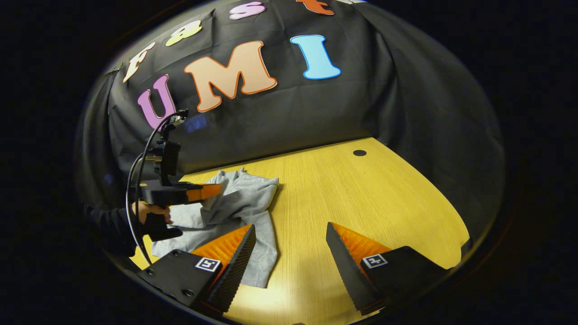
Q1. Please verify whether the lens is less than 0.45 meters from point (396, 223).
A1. Yep

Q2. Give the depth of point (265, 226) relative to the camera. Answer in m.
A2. It's roughly 0.311 meters from the lens.

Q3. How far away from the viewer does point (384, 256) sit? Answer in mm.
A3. Roughly 62 millimeters from the viewpoint.

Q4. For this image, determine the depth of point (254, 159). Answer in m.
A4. 0.727 meters, roughly.

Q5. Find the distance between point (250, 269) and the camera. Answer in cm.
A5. It's about 21.6 centimeters away.

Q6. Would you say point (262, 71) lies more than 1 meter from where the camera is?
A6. Nope

